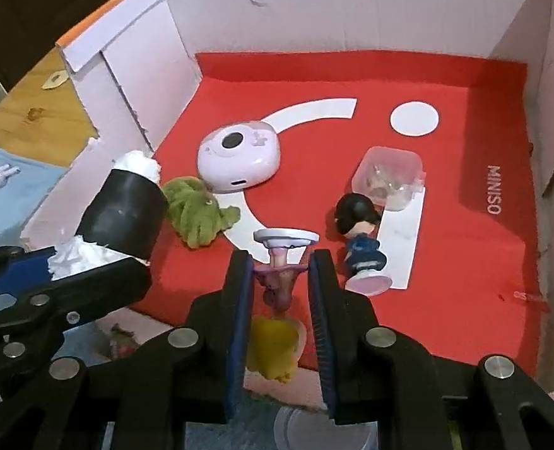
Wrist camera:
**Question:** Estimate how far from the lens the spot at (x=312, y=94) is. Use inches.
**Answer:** 10.8 inches

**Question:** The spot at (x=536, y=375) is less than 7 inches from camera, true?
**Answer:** Yes

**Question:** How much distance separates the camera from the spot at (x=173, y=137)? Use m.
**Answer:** 0.284 meters

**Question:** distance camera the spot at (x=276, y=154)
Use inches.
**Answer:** 8.9 inches

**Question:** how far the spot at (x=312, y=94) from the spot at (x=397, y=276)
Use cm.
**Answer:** 15.6 centimeters

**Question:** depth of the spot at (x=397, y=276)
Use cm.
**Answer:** 17.8 centimeters

